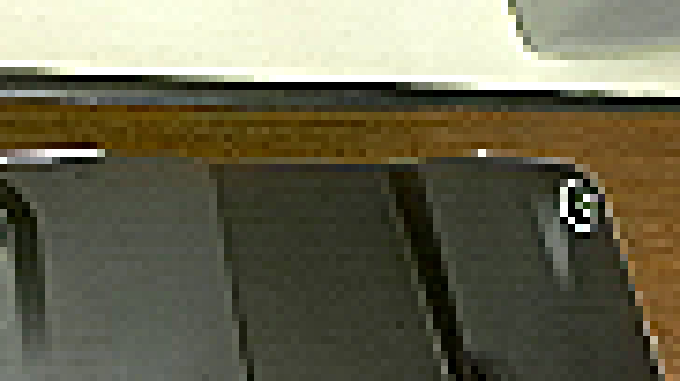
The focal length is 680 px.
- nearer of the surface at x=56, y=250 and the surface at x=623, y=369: the surface at x=56, y=250
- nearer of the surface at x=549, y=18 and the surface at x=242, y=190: the surface at x=242, y=190
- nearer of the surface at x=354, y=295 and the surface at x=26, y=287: the surface at x=26, y=287
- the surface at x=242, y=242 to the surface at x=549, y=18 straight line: 64.1 centimetres
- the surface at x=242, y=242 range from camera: 56.1 centimetres
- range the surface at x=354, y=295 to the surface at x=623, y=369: 29.0 centimetres
